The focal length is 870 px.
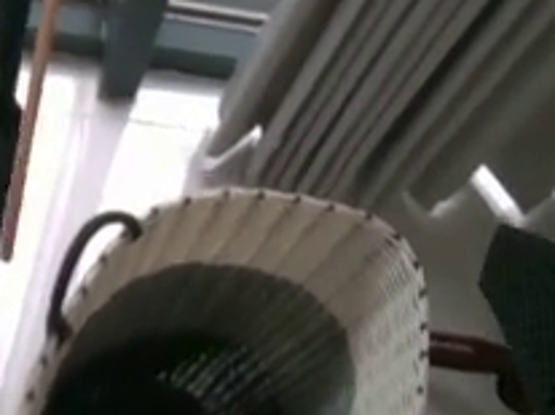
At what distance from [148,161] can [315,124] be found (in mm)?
248

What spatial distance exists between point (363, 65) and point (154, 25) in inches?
11.73

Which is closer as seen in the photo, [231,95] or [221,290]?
[221,290]

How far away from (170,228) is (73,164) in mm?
455

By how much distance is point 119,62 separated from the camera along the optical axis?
4.217 ft

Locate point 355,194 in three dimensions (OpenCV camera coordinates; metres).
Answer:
(0.110, -0.018, 1.386)

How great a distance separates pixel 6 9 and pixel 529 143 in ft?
3.434

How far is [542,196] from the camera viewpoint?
1463 millimetres

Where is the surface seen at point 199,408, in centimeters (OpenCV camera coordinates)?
(-10.1, 26.2, 113.1)

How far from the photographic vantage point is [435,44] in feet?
3.731

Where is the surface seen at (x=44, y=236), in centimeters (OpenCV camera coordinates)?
(-32.6, 4.0, 119.7)

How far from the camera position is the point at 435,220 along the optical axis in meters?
1.452

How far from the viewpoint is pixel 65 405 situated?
1.050 m

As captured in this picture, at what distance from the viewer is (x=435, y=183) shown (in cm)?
138.1

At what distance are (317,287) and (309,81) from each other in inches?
12.75

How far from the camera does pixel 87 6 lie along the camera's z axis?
1323 millimetres

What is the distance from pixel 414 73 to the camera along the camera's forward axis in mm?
1177

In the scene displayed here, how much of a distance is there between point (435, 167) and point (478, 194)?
0.568ft

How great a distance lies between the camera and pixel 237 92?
1.270 m
